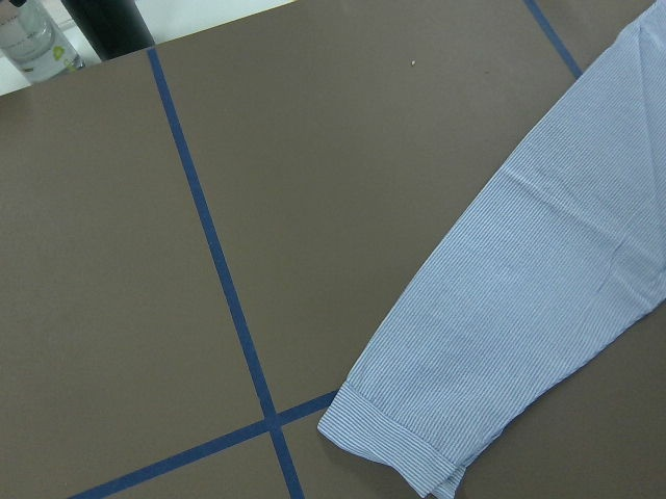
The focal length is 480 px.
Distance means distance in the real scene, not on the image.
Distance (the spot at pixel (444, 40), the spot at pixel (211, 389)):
16.4 inches
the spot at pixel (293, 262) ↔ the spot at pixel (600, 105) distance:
13.5 inches
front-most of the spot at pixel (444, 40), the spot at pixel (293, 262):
the spot at pixel (293, 262)
